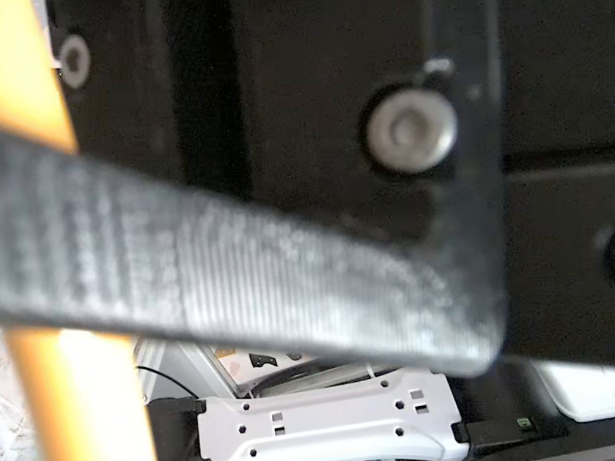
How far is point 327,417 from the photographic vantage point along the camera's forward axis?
401mm

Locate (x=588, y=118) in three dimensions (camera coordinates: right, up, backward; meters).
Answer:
(0.031, 0.012, -0.071)

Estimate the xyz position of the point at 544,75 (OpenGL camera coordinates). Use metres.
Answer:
(0.026, 0.017, -0.071)

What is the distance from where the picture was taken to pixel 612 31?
0.070 m

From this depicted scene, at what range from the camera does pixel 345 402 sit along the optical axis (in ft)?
1.324

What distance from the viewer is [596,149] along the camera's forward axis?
0.071 metres

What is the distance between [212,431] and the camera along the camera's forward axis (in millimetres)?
415

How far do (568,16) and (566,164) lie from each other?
0.052ft

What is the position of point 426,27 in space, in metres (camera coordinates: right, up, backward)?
(0.012, 0.020, -0.060)

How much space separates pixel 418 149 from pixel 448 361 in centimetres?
2.3

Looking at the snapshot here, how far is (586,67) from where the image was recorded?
7.0cm

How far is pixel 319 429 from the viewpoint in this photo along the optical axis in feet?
1.302

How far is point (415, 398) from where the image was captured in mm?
393

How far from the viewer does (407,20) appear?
0.197ft

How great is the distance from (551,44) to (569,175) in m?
0.015

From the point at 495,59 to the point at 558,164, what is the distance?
0.049 ft
